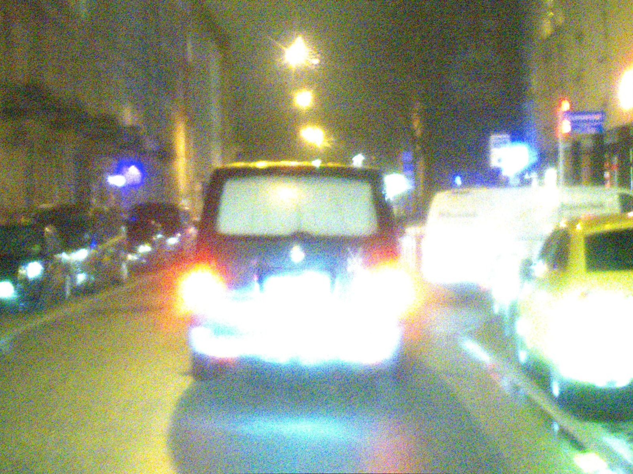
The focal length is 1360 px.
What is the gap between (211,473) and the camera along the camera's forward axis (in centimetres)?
798

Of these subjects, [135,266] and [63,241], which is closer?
[63,241]

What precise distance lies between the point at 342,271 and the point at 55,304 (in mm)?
12442

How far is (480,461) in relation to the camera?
839 centimetres

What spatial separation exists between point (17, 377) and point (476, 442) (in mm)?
5560

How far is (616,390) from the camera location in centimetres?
1017

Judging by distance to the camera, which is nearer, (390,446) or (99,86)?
(390,446)

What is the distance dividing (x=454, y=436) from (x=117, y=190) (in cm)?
4882

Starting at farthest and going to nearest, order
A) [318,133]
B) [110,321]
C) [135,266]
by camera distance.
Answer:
[135,266]
[110,321]
[318,133]

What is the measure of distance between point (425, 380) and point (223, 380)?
6.63 ft

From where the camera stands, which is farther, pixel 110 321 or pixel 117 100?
pixel 117 100

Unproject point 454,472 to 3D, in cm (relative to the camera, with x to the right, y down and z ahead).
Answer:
(82, 139, 800)

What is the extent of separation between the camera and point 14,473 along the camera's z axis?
7981 millimetres

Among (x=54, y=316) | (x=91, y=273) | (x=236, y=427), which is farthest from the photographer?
(x=91, y=273)

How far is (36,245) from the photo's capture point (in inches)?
890

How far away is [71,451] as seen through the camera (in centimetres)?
868

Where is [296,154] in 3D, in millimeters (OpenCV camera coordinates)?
(-161, -668, 11063)

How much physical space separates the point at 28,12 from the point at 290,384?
31934 millimetres

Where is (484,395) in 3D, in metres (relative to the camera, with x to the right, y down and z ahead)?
(1.45, 1.36, 11.68)

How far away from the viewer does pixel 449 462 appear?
8.41 metres

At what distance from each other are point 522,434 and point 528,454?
726 mm

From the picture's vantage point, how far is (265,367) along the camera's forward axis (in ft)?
35.9

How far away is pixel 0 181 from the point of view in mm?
38003
